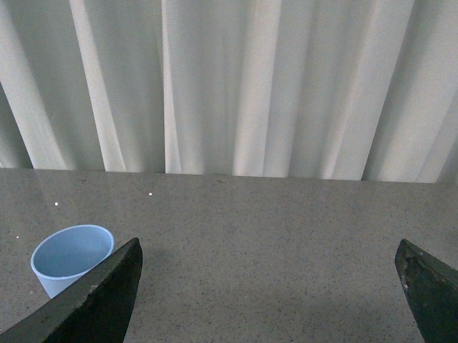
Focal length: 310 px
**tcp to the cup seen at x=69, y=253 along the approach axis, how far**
Something like 195 millimetres.

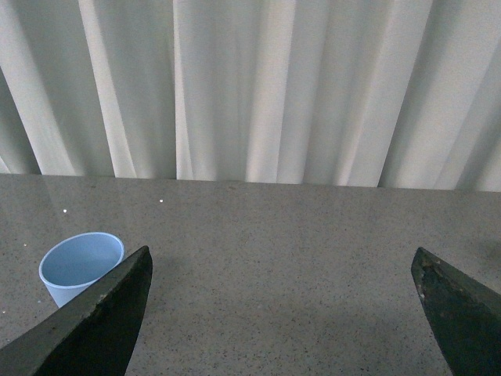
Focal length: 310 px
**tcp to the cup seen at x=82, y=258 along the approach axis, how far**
Something like 199 millimetres.

